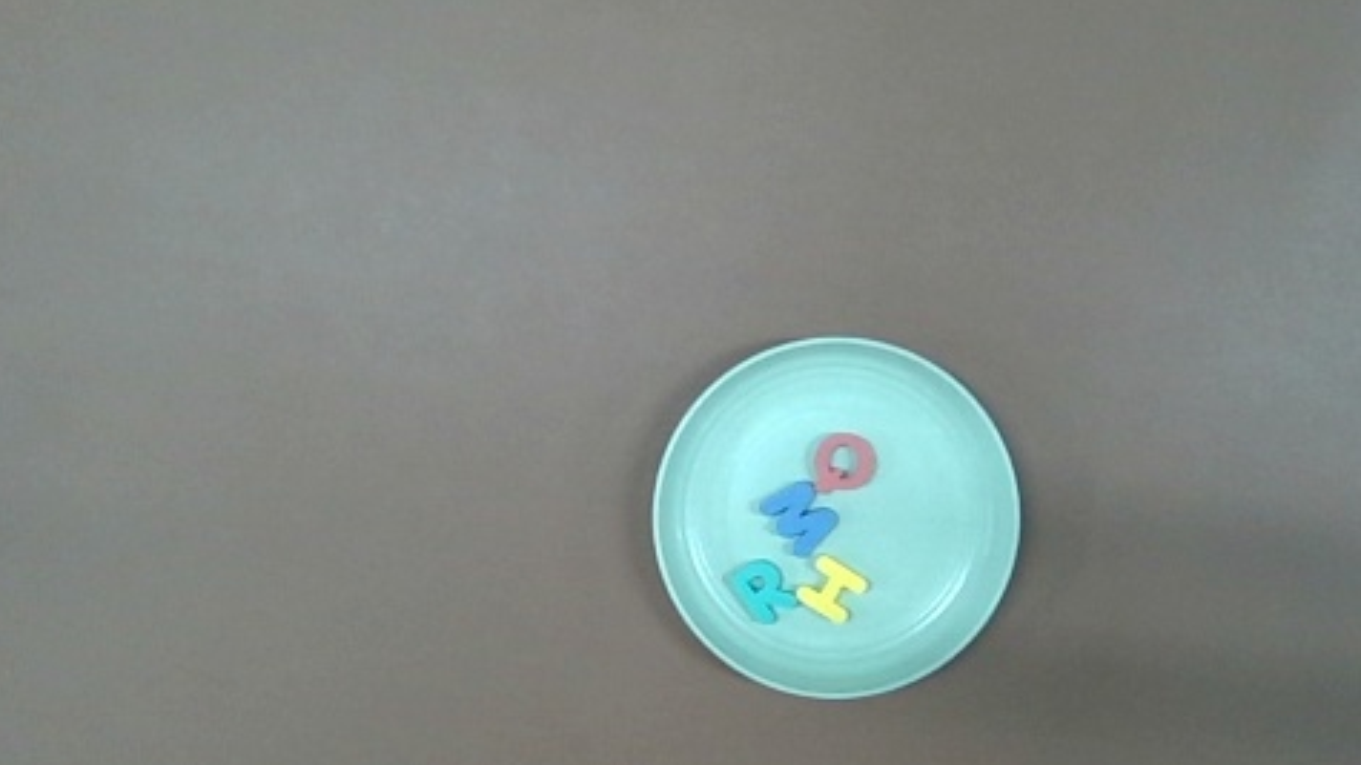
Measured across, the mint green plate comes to 19.9 cm.
